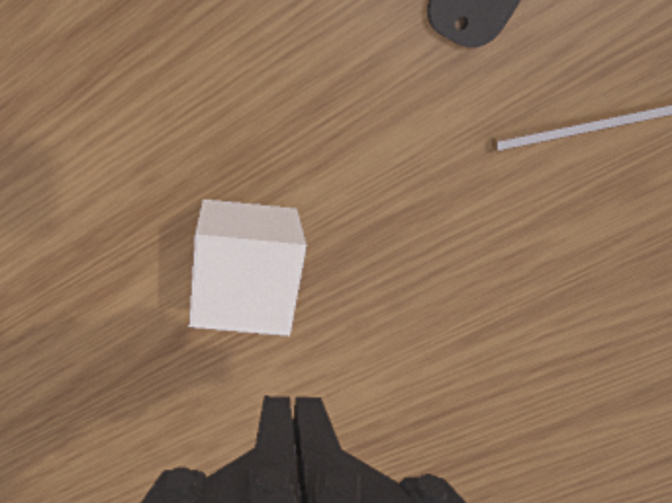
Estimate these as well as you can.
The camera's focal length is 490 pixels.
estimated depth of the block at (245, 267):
0.155 m.
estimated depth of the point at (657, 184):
0.208 m.
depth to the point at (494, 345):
0.230 m.
